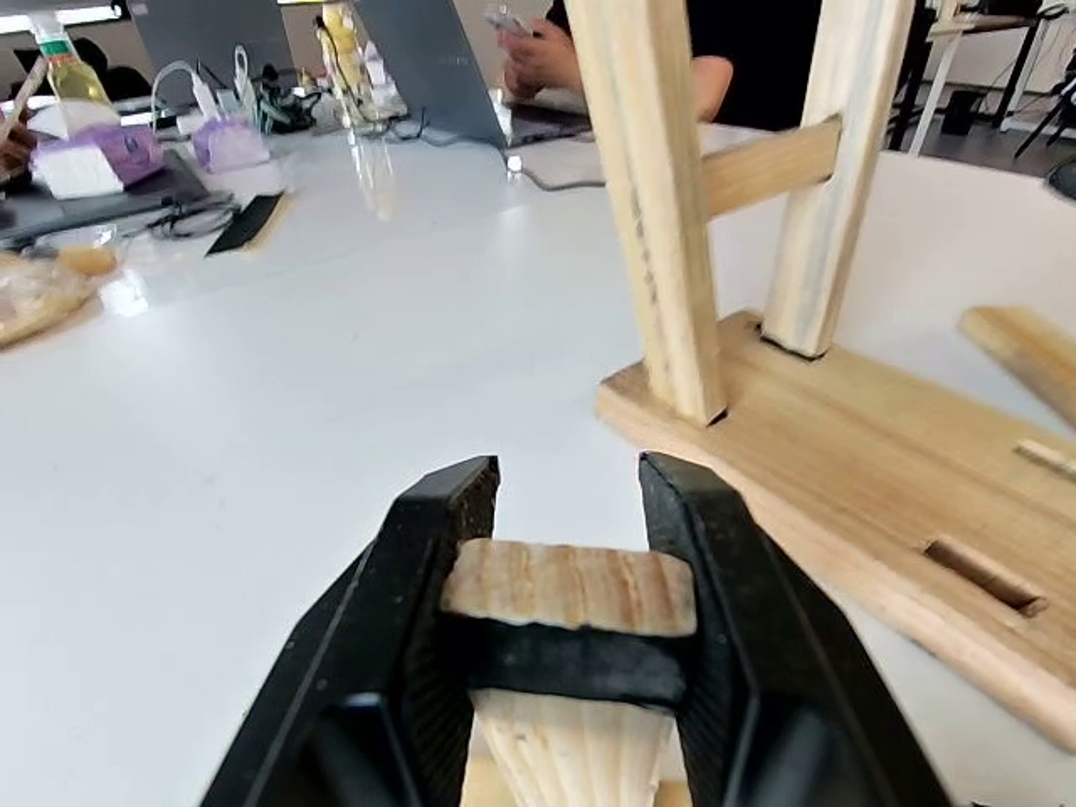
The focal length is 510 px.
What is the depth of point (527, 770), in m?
0.080
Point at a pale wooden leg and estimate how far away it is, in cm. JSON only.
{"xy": [632, 51], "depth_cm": 15.7}
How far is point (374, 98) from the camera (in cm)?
94.1
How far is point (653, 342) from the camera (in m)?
0.228
